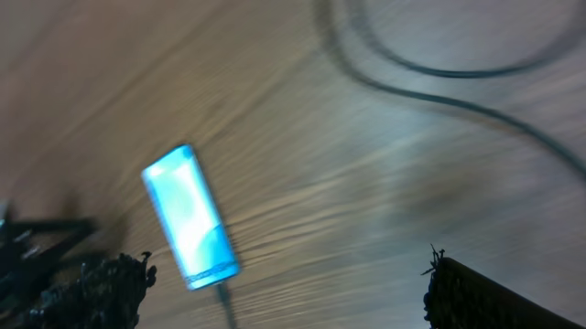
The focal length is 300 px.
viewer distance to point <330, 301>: 28.6 cm
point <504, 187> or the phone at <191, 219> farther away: The phone at <191, 219>
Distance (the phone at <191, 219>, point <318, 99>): 19.3 cm
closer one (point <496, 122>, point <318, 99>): Point <496, 122>
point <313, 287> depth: 29.2 cm
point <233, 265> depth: 31.9 cm
